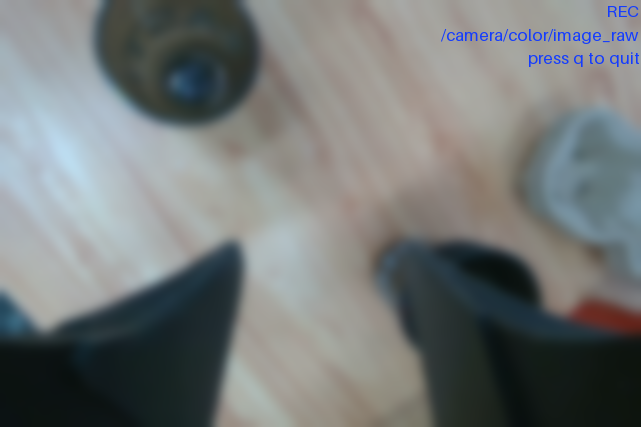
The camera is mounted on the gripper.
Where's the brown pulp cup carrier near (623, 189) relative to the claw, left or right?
right
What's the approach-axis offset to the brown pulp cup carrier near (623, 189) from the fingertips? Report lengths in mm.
153 millimeters
